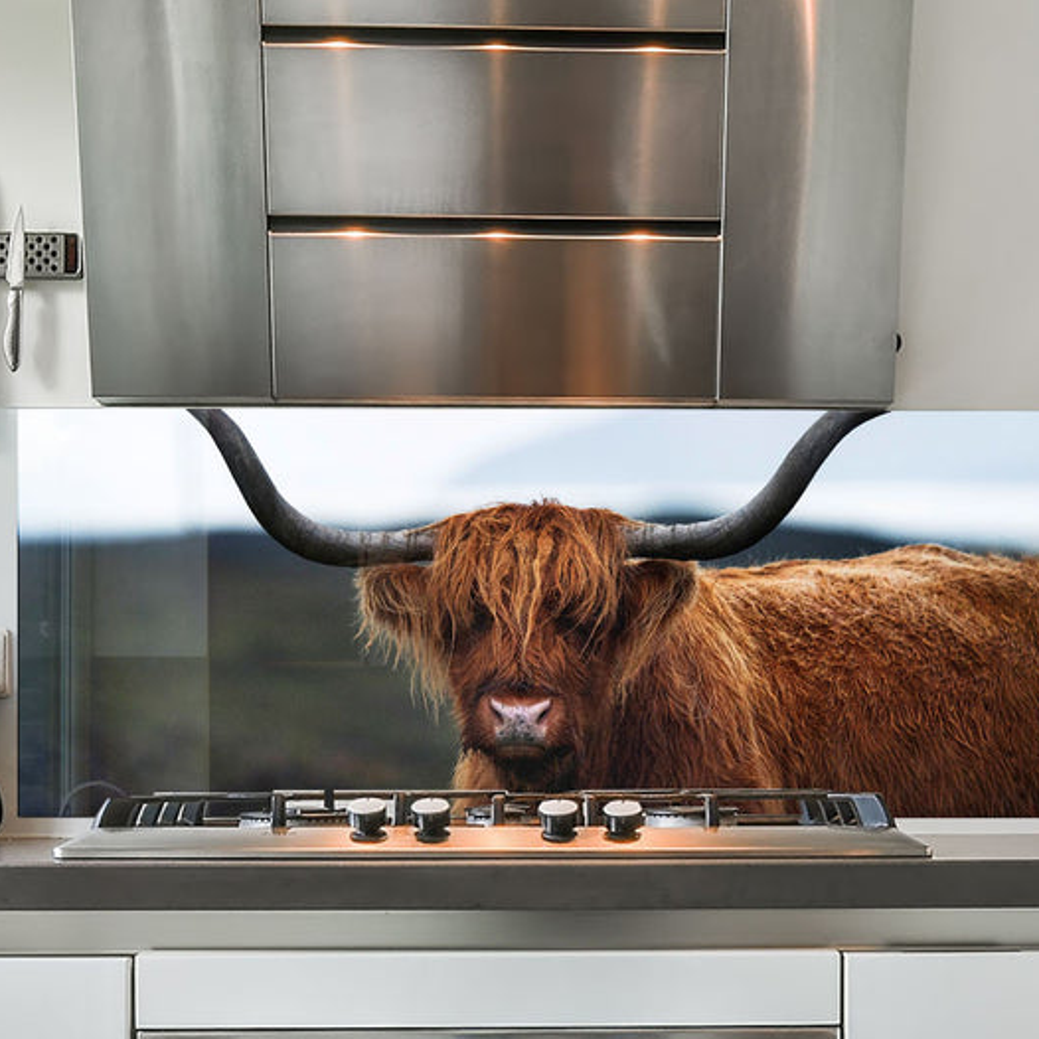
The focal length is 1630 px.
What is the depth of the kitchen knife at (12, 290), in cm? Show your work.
Opposite edges: (19, 209), (10, 373)
Real size parallel to the image plane ≈ 21.2 cm
Size in pixels = √((19 − 10)² + (373 − 209)²) = 164 px
Depth = focal length × real size / size in pixels = 1630 × 21.2 / 164 = 210.7 cm
